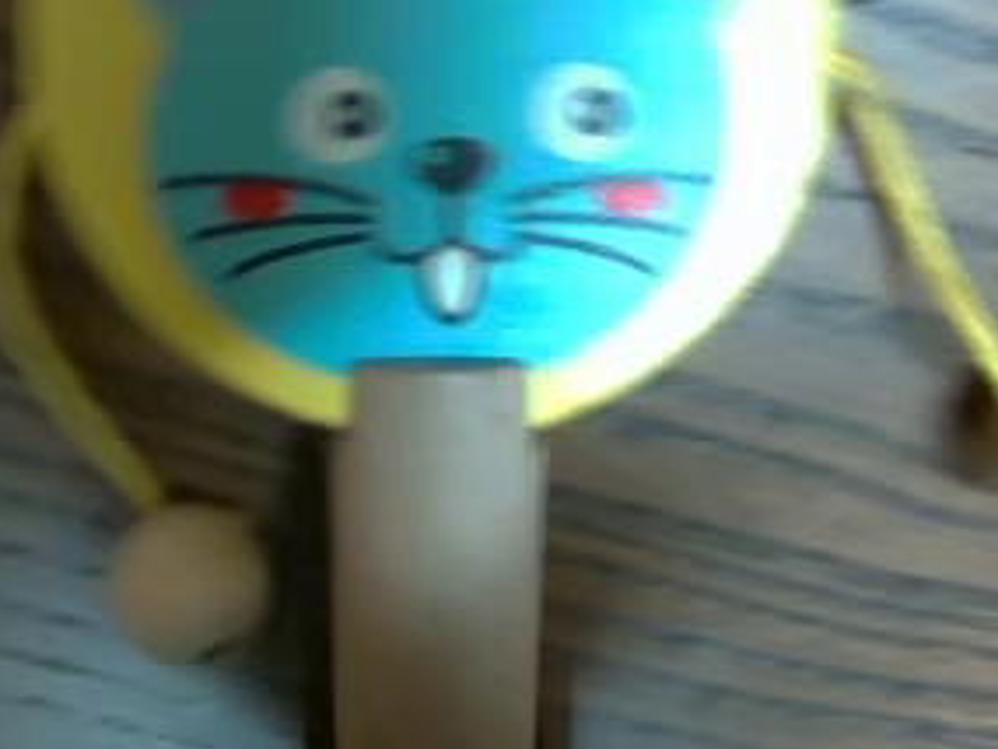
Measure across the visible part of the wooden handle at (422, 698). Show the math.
True size ~ 1.4 cm
Endpoints: (337, 698), (534, 698)
Size in pixels = 534 - 337 = 197 px
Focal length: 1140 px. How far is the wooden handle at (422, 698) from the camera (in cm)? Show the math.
Depth = focal length * true size / size in pixels = 1140 * 1.4 / 197 = 8.1 cm
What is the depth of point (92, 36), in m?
0.070
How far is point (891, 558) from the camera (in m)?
0.095
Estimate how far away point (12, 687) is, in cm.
9.7
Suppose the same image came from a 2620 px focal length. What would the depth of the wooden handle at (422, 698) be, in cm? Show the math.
Depth = focal length * true size / size in pixels = 2620 * 1.4 / 197 = 18.6 cm
